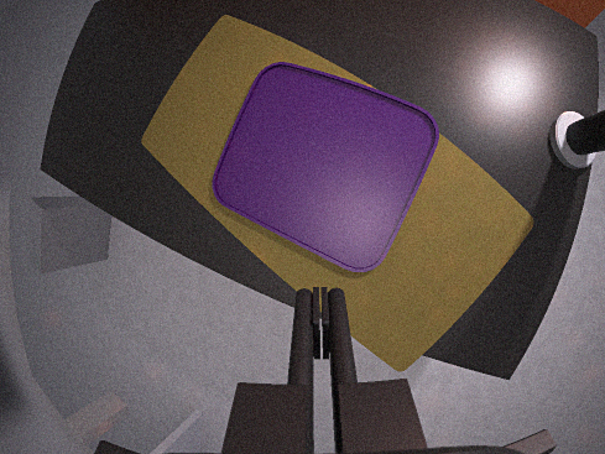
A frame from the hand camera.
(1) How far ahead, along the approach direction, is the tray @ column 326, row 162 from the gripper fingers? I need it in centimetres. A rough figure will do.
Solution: ~32 cm.
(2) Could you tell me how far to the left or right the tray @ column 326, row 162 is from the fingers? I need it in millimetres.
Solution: 12 mm to the right.
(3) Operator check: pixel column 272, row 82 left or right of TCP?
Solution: Left.
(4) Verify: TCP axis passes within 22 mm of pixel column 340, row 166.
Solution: Nope.
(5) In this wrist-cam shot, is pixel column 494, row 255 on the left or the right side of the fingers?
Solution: Right.
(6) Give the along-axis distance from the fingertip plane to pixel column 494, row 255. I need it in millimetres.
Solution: ~227 mm.
